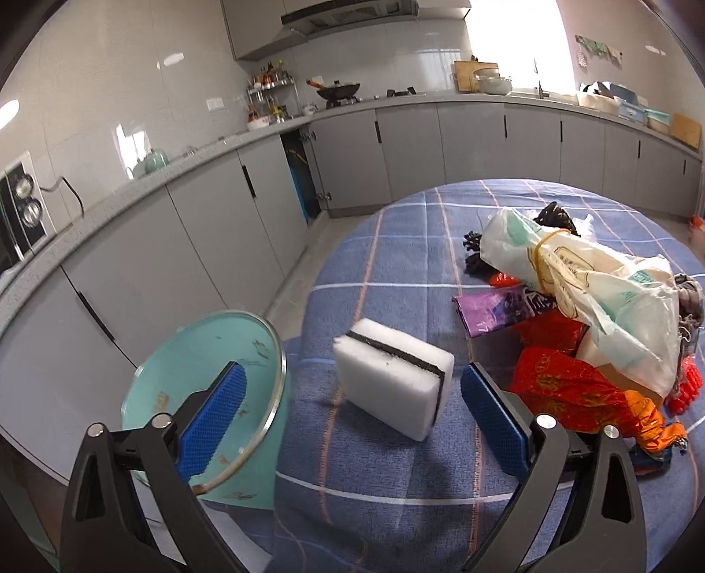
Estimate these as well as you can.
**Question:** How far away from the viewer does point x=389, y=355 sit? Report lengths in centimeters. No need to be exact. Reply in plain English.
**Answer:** I'd say 12 cm.

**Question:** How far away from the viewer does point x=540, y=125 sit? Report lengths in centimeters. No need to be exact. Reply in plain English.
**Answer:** I'd say 117 cm.

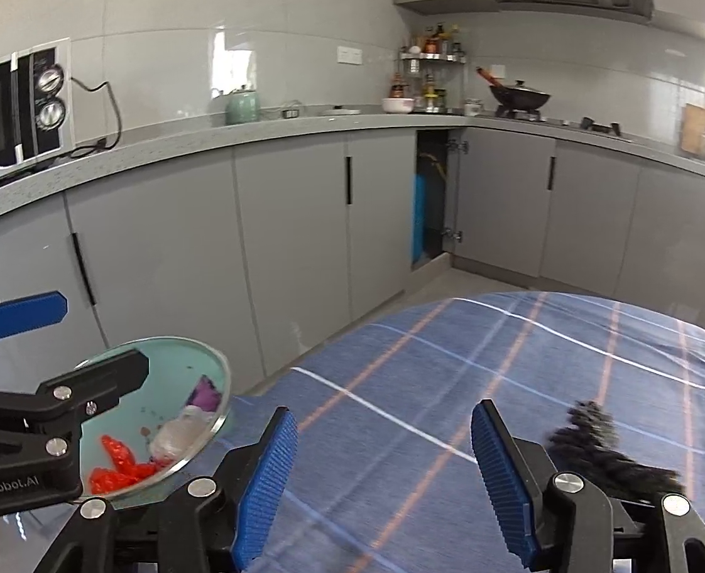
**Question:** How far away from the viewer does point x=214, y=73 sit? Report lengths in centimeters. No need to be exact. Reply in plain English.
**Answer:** I'd say 126 cm.

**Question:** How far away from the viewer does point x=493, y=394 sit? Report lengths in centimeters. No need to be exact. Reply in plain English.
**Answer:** I'd say 28 cm.

